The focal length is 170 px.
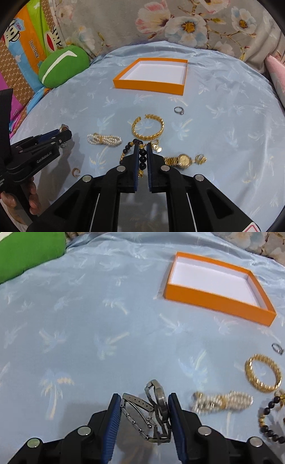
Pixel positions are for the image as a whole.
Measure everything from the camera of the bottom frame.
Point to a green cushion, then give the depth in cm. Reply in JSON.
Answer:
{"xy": [13, 245], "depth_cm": 33.0}

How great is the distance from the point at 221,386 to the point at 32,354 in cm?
23.0

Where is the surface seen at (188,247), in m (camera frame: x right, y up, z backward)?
(0.132, 0.288, -0.430)

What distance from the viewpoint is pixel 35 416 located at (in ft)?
0.452

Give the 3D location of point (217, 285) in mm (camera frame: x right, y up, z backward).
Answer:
(164, 138, -341)

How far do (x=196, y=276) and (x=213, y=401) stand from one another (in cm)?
30.8

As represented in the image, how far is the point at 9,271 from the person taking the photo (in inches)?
13.66

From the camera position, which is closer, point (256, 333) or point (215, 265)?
point (256, 333)

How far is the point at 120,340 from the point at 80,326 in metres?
0.064

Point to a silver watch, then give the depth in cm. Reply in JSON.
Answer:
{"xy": [150, 415], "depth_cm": 11.7}

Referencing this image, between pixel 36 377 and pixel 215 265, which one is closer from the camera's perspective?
pixel 36 377

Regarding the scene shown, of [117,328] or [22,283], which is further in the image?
[22,283]

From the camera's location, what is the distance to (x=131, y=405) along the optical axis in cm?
12.5

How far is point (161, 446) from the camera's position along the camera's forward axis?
13.1 centimetres

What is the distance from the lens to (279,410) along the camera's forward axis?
0.150 metres

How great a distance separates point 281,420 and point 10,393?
313 millimetres

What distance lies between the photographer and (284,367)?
0.640ft

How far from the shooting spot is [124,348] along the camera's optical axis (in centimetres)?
20.6

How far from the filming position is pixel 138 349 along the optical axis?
8.09 inches
